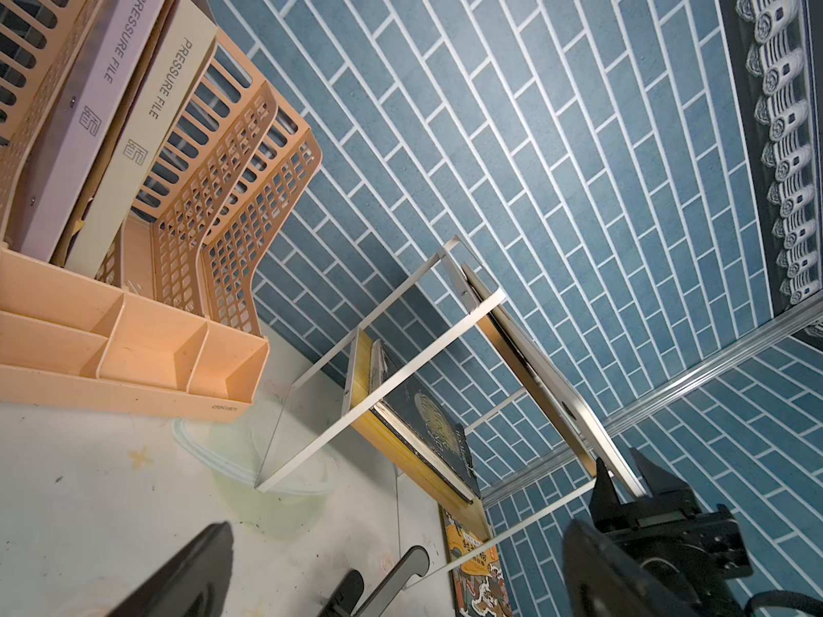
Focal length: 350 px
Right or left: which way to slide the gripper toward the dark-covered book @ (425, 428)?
right
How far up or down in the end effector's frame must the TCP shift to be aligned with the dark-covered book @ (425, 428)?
down by 8.9 inches
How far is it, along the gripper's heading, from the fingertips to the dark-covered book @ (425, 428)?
11.0 inches
